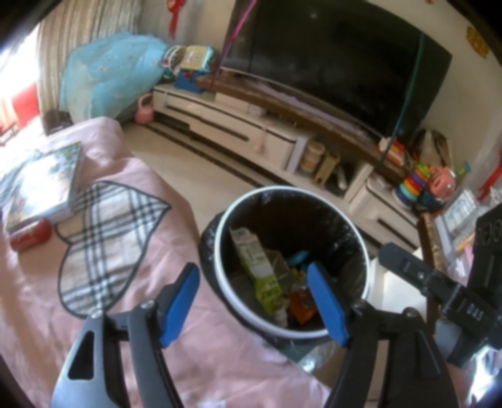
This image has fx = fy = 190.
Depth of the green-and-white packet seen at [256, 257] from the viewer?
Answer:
0.265 m
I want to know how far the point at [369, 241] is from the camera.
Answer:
1.026 m
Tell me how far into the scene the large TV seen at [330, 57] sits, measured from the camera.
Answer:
0.656 m
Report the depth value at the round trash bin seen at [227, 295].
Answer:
0.192 m
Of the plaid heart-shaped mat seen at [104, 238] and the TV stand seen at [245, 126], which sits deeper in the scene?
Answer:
the TV stand
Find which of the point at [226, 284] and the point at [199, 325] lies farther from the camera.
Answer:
the point at [226, 284]
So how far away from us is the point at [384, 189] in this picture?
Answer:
0.852 m
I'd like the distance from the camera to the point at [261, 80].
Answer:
0.927 m
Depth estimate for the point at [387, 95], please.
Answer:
0.644 m
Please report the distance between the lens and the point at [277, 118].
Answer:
0.956 m
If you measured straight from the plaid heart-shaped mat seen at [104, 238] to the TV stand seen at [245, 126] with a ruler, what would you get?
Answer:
0.915 m
